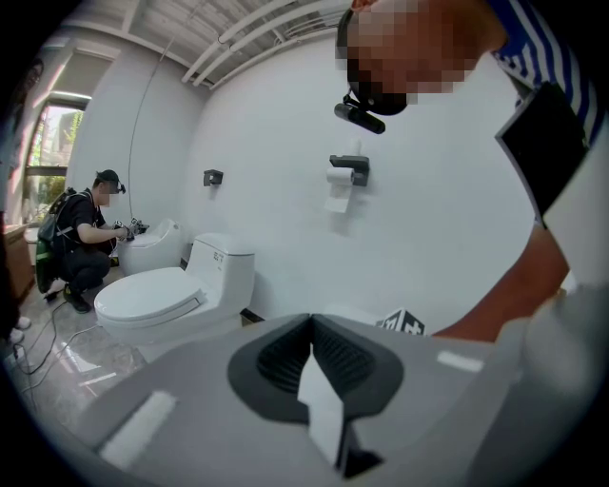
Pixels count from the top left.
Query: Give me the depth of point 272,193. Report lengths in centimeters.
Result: Looks like 85.4 centimeters.
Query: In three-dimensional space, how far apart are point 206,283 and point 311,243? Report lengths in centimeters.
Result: Around 58.7 centimeters.
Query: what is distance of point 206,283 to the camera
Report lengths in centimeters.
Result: I'd say 62.2 centimeters.
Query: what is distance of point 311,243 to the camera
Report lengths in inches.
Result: Point 311,243 sits about 30.0 inches away.
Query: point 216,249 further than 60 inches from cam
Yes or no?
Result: No.
